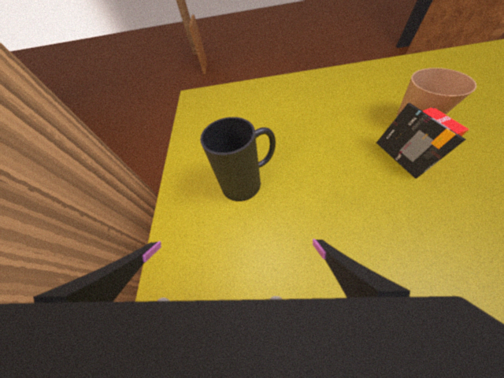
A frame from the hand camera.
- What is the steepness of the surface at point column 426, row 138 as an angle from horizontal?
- 77 deg
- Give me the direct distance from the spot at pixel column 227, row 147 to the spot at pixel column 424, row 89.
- 15.7 in
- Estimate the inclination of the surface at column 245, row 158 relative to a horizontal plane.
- 90 deg
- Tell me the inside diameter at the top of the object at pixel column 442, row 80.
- 3.4 in
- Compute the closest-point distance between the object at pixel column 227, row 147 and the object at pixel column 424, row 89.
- 10.1 in
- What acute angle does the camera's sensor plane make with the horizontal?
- 34 deg
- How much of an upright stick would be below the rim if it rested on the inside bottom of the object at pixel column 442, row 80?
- 2.7 in
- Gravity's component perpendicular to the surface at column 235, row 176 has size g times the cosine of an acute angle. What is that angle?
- 90 deg
